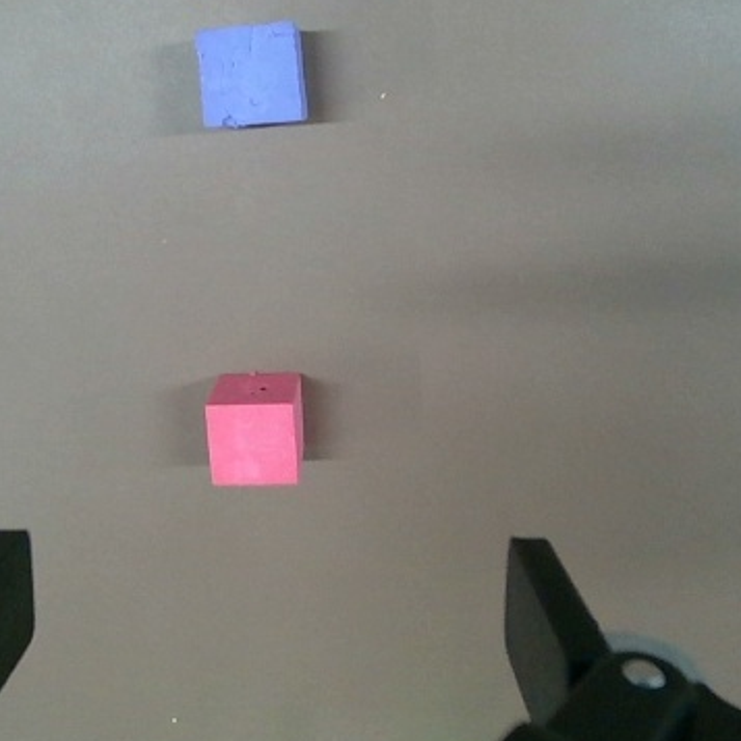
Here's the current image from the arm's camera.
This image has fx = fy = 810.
**Question:** Looking at the wrist feed, should the fingers be moved up or down to point at the purple-blue cube at <254, 84>?
[1] down
[2] up
**Answer:** 2

**Question:** Do I correct left or right to get aligned with the purple-blue cube at <254, 84>?
[1] left
[2] right
**Answer:** 1

**Question:** Would you say the pinkish-red cube at <254, 409> is left or right of the gripper?
[1] right
[2] left
**Answer:** 2

**Question:** What's the approach distance from the fingertips to the purple-blue cube at <254, 84>?
[1] 23.7 cm
[2] 34.0 cm
**Answer:** 2

**Question:** What is the projected distance from the fingertips to the pinkish-red cube at <254, 409> along the approach direction?
[1] 68.6 cm
[2] 37.2 cm
**Answer:** 2

